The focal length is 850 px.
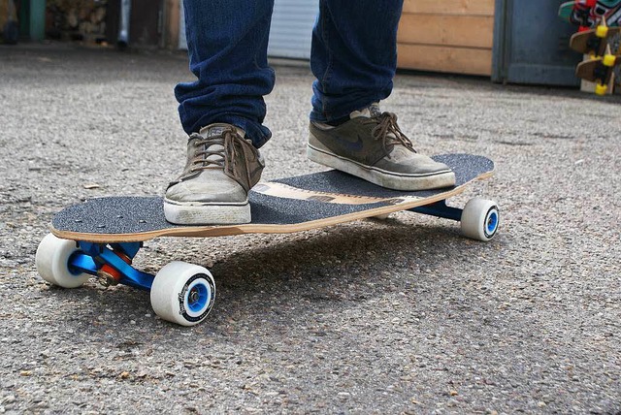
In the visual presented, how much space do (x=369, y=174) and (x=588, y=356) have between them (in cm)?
70

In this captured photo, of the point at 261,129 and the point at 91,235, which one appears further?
the point at 261,129

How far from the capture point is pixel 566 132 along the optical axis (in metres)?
3.81

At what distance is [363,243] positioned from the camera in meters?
1.75

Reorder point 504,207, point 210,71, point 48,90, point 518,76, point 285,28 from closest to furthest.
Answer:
point 210,71 → point 504,207 → point 48,90 → point 518,76 → point 285,28

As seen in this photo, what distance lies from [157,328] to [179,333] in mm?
36

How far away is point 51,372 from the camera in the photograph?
42.1 inches

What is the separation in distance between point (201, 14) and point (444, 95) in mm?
3998

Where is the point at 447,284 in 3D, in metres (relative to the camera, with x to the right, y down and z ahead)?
(0.24, 0.14, 1.51)

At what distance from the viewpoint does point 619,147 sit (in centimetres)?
337

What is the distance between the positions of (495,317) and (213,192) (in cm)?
49

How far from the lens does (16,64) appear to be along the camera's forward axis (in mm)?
5805

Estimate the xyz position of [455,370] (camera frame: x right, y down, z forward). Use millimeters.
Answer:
(193, 217, 1129)

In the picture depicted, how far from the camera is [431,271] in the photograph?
1.58 metres

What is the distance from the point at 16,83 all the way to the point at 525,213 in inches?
132

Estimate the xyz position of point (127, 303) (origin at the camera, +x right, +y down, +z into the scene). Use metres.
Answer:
(-0.28, 0.15, 1.32)

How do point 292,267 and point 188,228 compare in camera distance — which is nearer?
point 188,228

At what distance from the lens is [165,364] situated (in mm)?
1105

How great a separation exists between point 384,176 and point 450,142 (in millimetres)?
1723

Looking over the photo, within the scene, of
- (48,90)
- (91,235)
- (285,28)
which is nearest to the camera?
(91,235)

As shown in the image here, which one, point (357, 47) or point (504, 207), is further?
point (504, 207)

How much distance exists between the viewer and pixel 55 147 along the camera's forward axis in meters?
2.83

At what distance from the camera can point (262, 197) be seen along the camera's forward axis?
163 cm
